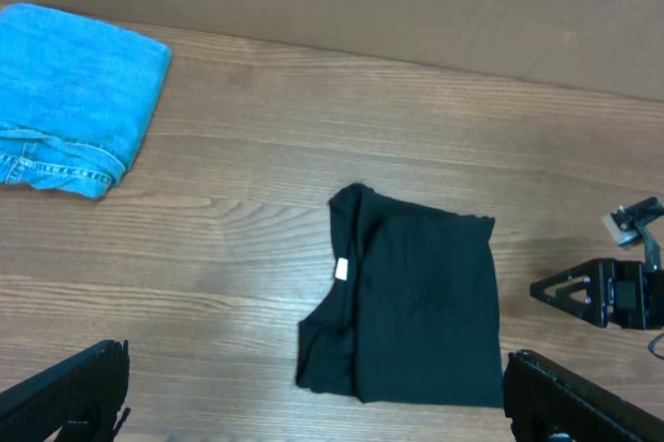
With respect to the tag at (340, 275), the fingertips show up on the left side of the frame.
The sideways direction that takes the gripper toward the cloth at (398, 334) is right.
